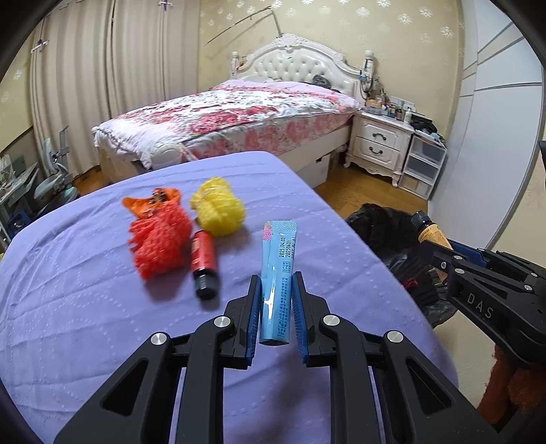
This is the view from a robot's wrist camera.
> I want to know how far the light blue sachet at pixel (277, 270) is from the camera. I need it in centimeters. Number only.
12.3
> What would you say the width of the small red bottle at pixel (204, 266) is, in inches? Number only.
1.0
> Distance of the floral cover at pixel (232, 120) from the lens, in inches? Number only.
27.9
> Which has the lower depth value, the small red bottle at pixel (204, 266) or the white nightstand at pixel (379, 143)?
small red bottle
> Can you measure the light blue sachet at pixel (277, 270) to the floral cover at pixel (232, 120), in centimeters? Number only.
75.0
